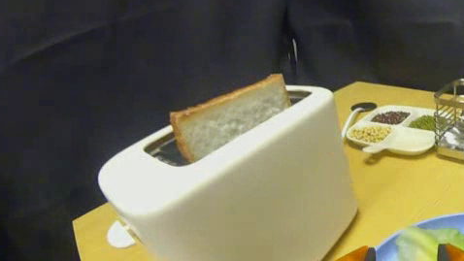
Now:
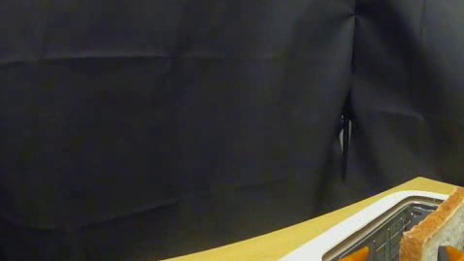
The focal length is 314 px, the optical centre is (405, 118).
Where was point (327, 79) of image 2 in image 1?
[260, 6]
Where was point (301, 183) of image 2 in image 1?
hidden
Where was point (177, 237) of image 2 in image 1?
hidden
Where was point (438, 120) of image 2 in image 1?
[365, 28]
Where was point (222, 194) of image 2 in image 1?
hidden
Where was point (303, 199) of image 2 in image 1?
hidden
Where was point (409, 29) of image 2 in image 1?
out of view
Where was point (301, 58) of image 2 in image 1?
out of view
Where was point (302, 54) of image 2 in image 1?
out of view
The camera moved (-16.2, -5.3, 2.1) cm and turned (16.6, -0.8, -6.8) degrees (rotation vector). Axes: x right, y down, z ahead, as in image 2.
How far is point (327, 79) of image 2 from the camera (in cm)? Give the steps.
Match in image 1: (260, 6)
Lens distortion: too large to triangulate
Depth by eye ≈ 86.9 cm
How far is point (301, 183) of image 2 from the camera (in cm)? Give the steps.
Match in image 1: hidden, so can't triangulate
Depth by eye ≈ 83.8 cm
